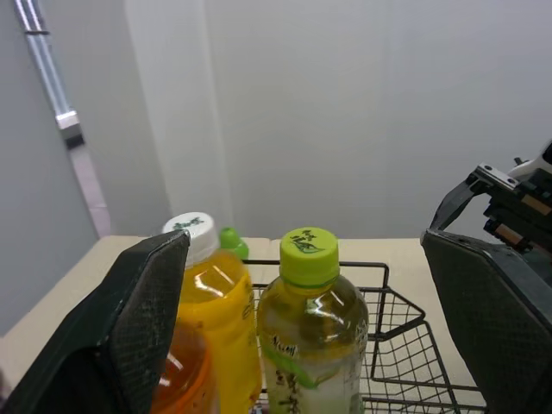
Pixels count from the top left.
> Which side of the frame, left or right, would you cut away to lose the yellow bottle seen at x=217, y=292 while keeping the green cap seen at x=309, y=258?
Left
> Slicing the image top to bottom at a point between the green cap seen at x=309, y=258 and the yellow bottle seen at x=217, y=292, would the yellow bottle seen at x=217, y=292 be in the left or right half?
Left
